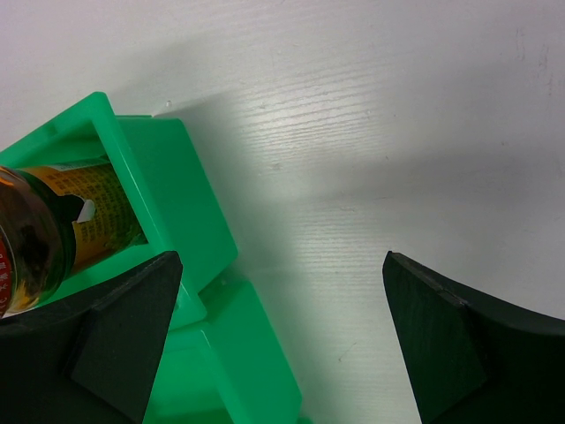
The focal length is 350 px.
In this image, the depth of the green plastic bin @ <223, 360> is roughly 18 centimeters.
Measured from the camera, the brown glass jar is 15 centimeters away.
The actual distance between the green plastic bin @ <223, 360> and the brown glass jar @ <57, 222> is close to 10 centimeters.
